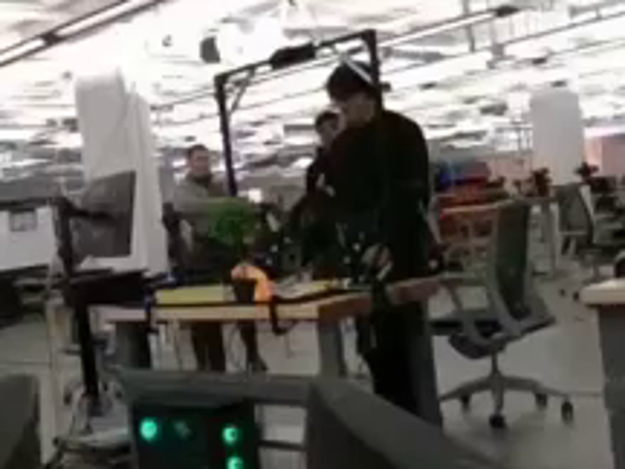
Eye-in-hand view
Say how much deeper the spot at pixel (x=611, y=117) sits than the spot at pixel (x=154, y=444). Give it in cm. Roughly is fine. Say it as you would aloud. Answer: one hundred ninety-four centimetres
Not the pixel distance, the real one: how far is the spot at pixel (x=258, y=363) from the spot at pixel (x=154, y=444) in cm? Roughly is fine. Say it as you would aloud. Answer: sixty centimetres
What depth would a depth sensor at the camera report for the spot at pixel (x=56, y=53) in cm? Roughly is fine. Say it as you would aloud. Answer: five hundred ninety-seven centimetres
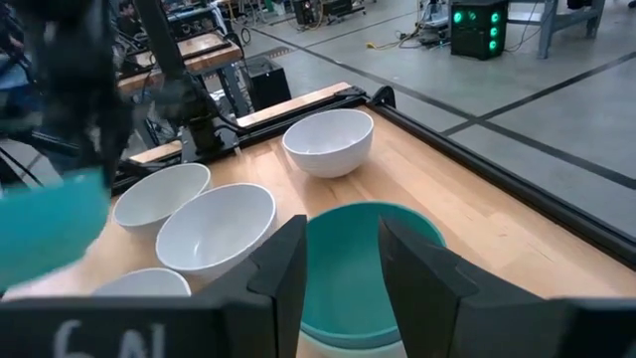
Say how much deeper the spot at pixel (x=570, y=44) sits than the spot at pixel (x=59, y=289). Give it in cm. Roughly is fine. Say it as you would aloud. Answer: two hundred seventy-two centimetres
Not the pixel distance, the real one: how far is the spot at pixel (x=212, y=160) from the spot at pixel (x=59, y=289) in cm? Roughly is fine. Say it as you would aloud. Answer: thirty-four centimetres
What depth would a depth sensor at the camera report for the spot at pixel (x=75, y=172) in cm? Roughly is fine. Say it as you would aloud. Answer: thirty-one centimetres
